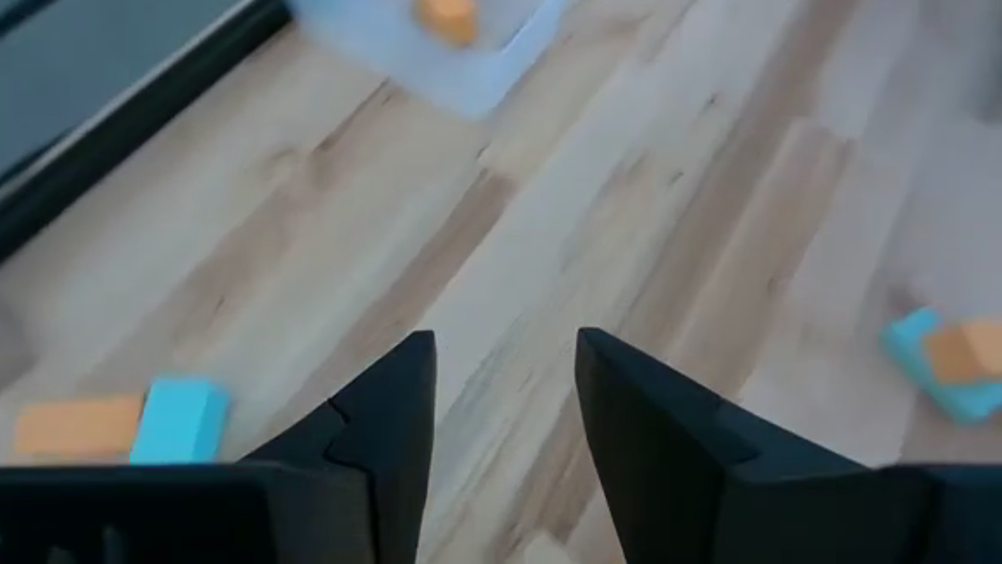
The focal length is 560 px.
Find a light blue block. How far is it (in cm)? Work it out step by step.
Position in the image: (184, 414)
Edges: (143, 415), (220, 434)
Apparent span = sqrt((220 - 143)^2 + (434 - 415)^2) = 79 px
True span: about 3.8 cm
Depth = focal length * true span / apparent span = 560 * 3.8 / 79 = 26.9 cm
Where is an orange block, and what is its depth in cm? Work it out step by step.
Position in the image: (964, 345)
Edges: (963, 324), (963, 383)
Apparent span = 383 - 324 = 59 px
True span: about 3.2 cm
Depth = focal length * true span / apparent span = 560 * 3.2 / 59 = 30.4 cm
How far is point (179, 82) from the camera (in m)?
0.384
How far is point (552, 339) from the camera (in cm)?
33.2
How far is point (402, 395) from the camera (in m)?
0.077
